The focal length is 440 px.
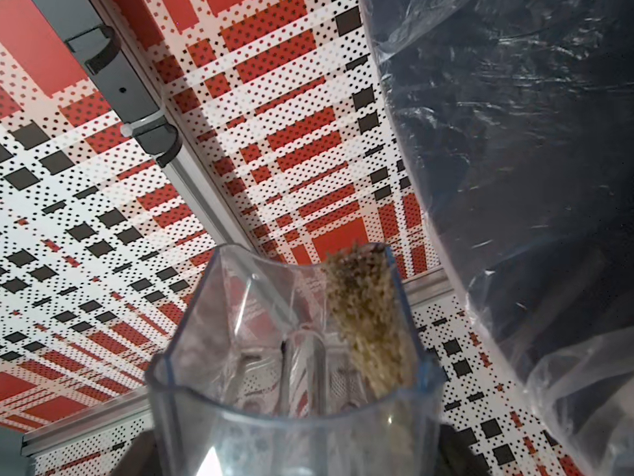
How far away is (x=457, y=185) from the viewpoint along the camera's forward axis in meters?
0.24

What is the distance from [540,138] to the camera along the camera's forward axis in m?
0.22

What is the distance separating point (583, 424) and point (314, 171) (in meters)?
0.37

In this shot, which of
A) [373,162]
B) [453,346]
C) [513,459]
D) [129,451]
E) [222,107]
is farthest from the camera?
[453,346]

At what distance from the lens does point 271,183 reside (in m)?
0.48

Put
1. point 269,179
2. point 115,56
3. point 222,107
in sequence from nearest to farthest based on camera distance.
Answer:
point 115,56
point 222,107
point 269,179

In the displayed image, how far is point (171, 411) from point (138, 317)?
554mm

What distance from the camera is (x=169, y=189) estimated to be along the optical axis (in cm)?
43.5

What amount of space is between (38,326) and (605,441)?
59.0cm

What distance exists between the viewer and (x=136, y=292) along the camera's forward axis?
541 mm

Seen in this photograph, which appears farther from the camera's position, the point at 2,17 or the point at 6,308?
the point at 6,308

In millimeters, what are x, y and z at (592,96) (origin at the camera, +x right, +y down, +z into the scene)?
(131, -64, 215)

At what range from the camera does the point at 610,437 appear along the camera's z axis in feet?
0.47

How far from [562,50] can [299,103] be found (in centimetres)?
24.6

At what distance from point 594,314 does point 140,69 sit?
1.008 feet

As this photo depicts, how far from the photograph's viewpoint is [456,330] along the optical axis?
2.265 feet

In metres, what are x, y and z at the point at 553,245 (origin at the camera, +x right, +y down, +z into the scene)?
(0.109, 0.003, 0.211)

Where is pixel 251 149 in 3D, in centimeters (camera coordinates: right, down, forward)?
(-6.7, -8.4, 43.6)

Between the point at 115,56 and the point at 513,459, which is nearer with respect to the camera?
the point at 115,56

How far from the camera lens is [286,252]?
57.4 cm

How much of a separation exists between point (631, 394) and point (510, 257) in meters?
0.08

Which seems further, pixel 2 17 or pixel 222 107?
pixel 222 107

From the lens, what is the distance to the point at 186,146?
36.3 cm
